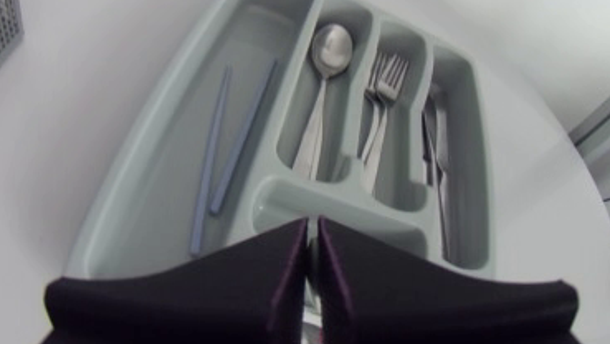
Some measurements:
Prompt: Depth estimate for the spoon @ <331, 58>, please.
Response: 364mm

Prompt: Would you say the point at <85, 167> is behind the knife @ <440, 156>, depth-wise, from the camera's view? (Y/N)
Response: N

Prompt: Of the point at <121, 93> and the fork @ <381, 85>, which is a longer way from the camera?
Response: the fork @ <381, 85>

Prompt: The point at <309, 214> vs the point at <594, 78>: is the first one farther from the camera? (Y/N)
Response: N

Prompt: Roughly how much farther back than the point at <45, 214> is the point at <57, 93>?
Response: 44mm

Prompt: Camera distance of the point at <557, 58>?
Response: 650mm

